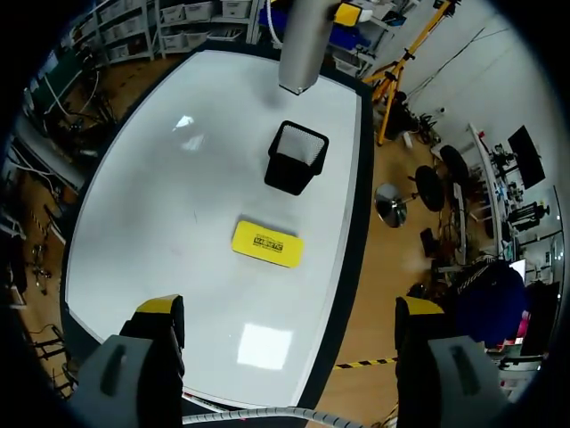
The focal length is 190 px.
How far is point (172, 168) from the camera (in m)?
0.302
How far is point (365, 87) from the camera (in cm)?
51.9
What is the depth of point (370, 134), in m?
0.448
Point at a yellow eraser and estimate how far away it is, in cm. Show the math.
Location: (256, 241)
Edge pixels: (234, 234), (301, 255)
Span in the image = √((301 - 234)² + (255 - 234)²) = 70 px
Actual span ≈ 11.0 cm
Depth = focal length · actual span / span in the image = 190 · 11.0 / 70 = 29.9 cm
